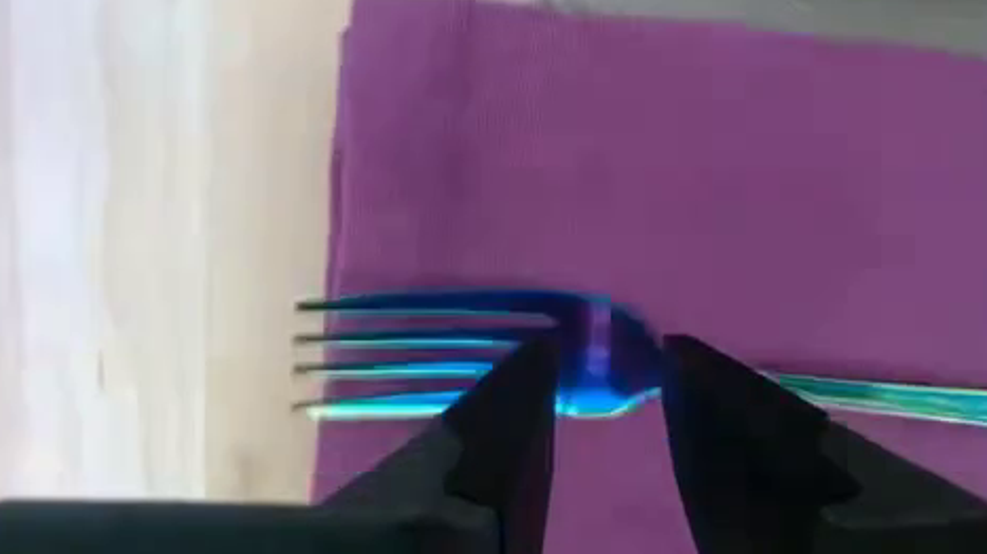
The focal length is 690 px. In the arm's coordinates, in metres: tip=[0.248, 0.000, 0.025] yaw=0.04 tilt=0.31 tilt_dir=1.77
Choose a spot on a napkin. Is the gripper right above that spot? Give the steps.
Napkin: pixel (888, 212)
Where the gripper would land: (607, 341)
Gap right in the picture ≈ 0.056 m
Gap up in the picture ≈ 0.025 m
Picture right, in the arm's axes = (cos(yaw), sin(yaw)) = (cos(0.04), sin(0.04)) = (0.999, 0.040)
Picture up, in the arm's axes = (-sin(yaw), cos(yaw)) = (-0.040, 0.999)
Move = gap right × picture right + gap up × picture up = 0.056 × (0.999, 0.040) + 0.025 × (-0.040, 0.999) = (0.055, 0.027) m
New position = tip + move = (0.248, 0.000) + (0.055, 0.027) = (0.303, 0.027) m
Distance to move = √(0.055² + 0.027²) = 0.061 m
Lined up (within 0.02 m)? 0.061 ≥ 0.02, so no
